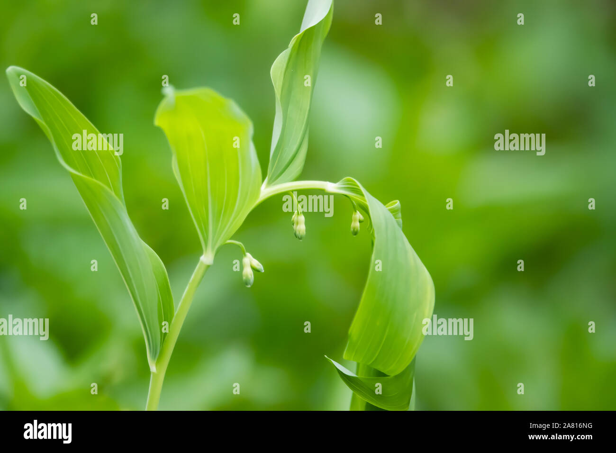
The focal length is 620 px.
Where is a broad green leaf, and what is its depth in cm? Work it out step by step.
Pixel: (100, 199)
Opposite edges: (13, 66), (164, 337)
Size in pixels = sqrt((164 - 13)**2 + (337 - 66)**2) = 310 px
Real size ~ 9.1 cm
Distance = focal length * real size / size in pixels = 620 * 9.1 / 310 = 18.2 cm
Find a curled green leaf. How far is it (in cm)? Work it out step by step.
Pixel: (387, 292)
Opposite edges: (354, 179), (394, 373)
Size in pixels = sqrt((394 - 354)**2 + (373 - 179)**2) = 198 px
Real size ~ 5.7 cm
Distance = focal length * real size / size in pixels = 620 * 5.7 / 198 = 17.8 cm
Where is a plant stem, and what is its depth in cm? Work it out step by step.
Pixel: (174, 335)
Opposite edges: (147, 409), (202, 256)
Size in pixels = sqrt((202 - 147)**2 + (409 - 256)**2) = 163 px
Real size ~ 5.0 cm
Distance = focal length * real size / size in pixels = 620 * 5.0 / 163 = 19.0 cm
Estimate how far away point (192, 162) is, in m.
0.17
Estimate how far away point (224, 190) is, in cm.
17.7
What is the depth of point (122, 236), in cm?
17.6
